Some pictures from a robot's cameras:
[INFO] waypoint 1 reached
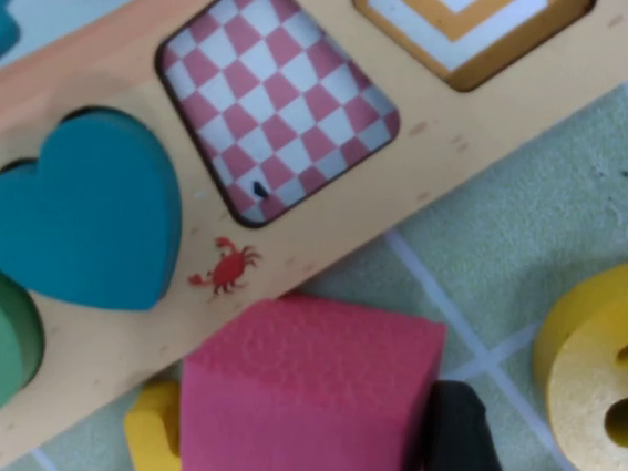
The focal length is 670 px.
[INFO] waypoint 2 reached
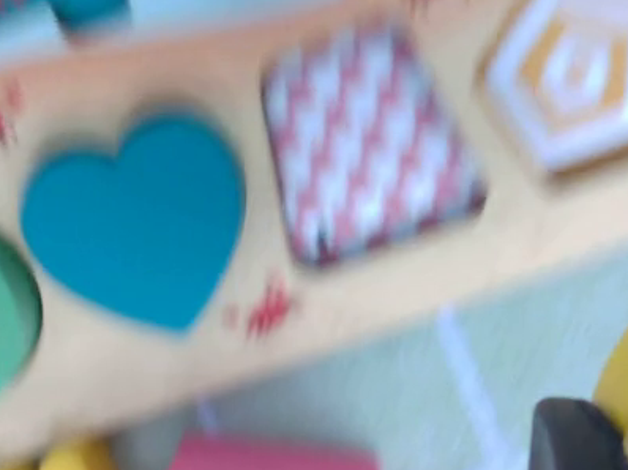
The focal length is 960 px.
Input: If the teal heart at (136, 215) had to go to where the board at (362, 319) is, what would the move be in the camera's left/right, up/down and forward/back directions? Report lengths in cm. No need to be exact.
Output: right: 4 centimeters, then down: 2 centimeters, then forward: 1 centimeter
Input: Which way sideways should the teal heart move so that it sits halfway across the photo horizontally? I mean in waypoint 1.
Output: right
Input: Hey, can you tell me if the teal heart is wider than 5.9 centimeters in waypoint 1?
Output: no
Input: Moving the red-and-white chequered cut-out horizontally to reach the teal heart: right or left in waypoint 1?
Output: left
